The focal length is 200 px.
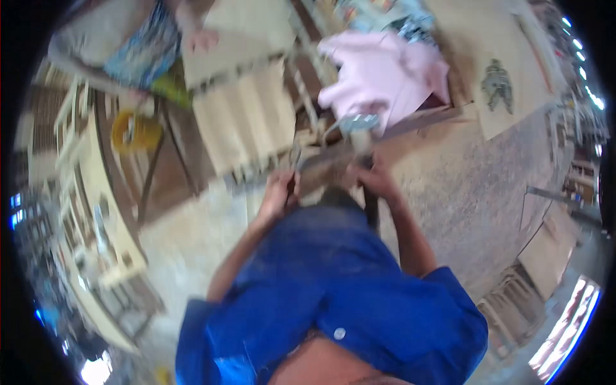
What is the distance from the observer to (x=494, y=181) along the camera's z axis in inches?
58.28

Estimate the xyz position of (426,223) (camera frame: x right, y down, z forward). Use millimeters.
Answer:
(985, 315, 1495)

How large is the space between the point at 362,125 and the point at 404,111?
22.2 centimetres

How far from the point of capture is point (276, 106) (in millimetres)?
604

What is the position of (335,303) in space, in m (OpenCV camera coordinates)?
(0.024, 0.132, 0.196)

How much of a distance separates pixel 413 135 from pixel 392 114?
3.558 ft

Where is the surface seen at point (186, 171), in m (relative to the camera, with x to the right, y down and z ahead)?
(-0.920, -0.113, 1.219)

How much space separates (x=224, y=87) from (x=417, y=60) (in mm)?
639

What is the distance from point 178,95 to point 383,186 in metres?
1.134

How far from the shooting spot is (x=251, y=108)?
60.0 centimetres

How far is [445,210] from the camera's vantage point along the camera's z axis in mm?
1480

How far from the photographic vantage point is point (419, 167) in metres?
1.407

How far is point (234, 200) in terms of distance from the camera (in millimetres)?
1302

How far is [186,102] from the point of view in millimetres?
969

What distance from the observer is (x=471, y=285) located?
1.926 metres

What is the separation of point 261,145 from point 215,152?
0.171m

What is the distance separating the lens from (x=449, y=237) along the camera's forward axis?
154.0 centimetres
